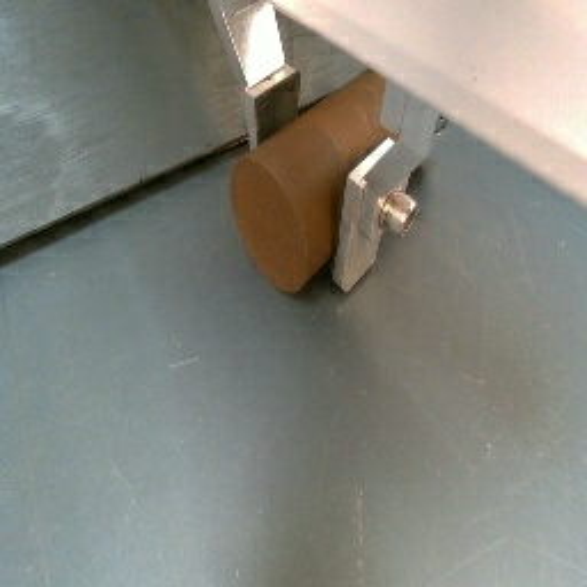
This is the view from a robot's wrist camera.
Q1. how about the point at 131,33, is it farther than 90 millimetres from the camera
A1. Yes.

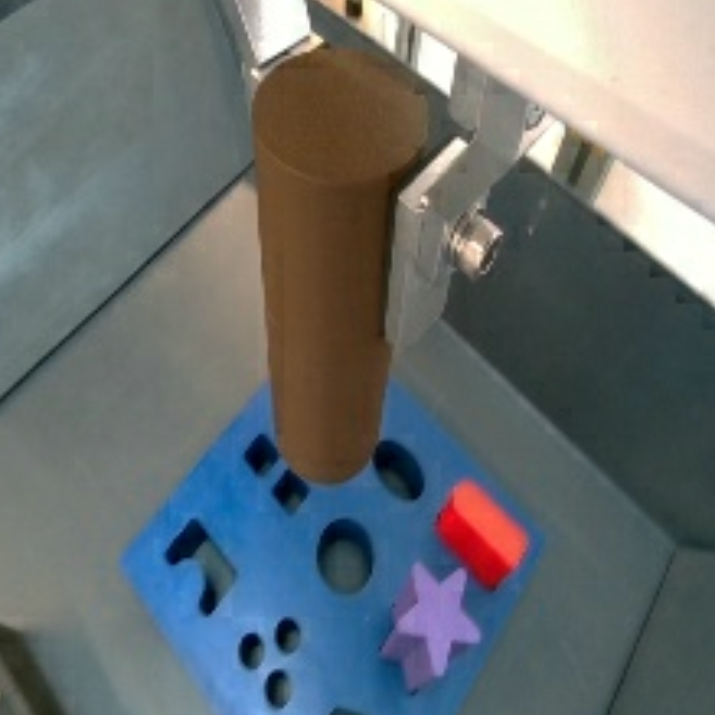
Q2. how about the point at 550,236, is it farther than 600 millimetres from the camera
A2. No.

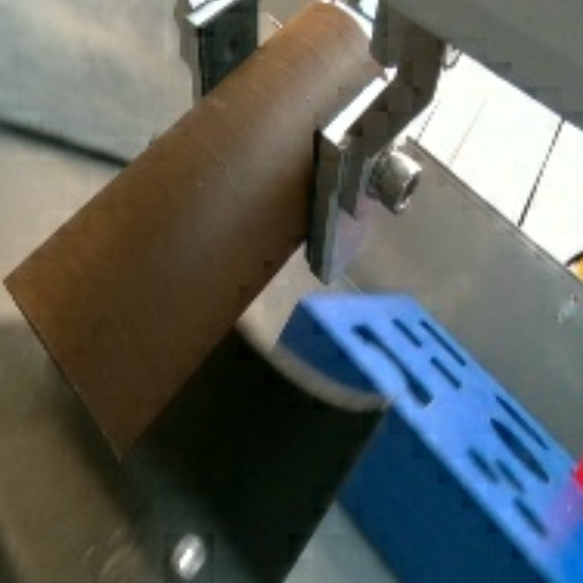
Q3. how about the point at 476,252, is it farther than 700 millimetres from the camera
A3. No.

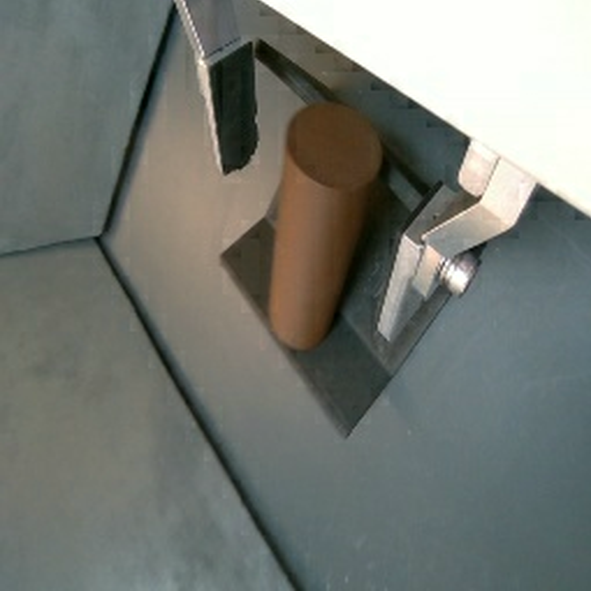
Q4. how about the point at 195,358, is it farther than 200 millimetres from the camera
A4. Yes.

